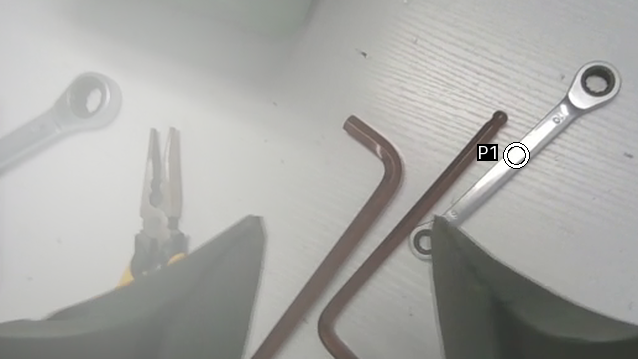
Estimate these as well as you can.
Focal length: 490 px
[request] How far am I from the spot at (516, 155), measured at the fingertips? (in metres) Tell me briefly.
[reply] 0.135 m away.
